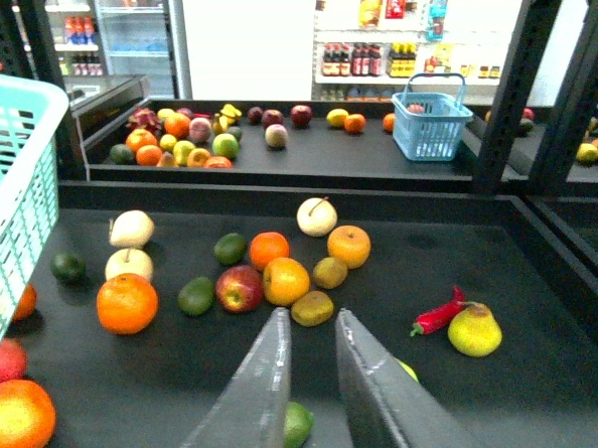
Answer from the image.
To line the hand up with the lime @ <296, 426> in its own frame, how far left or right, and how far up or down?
1.6 cm to the right; 36.4 cm down
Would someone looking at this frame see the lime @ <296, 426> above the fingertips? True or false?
False
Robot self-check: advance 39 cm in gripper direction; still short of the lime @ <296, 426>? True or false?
False
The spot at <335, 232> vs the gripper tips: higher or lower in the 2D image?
Higher
